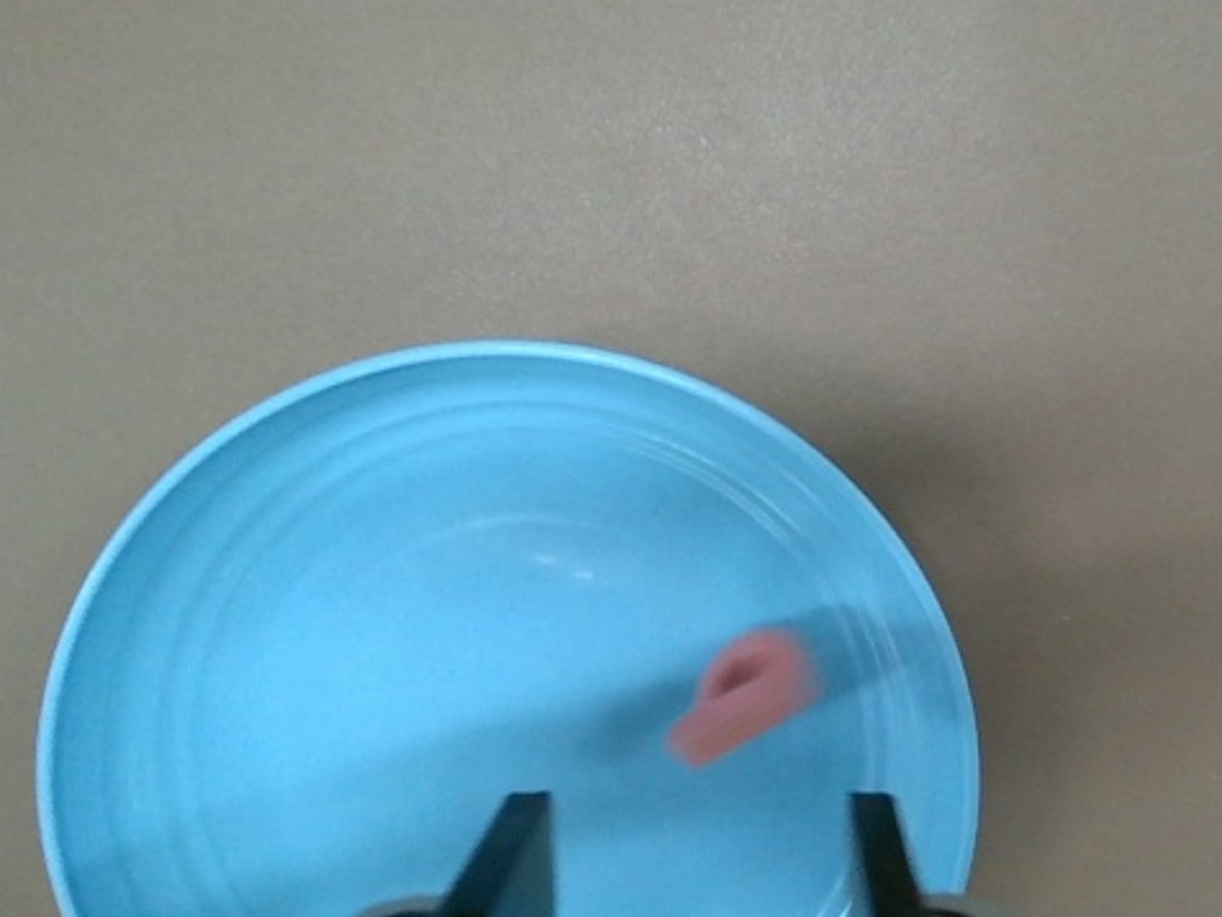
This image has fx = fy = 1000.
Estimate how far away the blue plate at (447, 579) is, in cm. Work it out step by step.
Physical size ≈ 19.2 cm
Edges: (73, 611), (977, 794)
Apparent size = √((977 − 73)² + (794 − 611)²) = 922 px
Distance from the camera = focal length × physical size / apparent size = 1000 × 19.2 / 922 = 20.8 cm
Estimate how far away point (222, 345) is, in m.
0.219
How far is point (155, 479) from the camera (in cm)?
22.3
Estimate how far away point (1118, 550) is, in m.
0.239
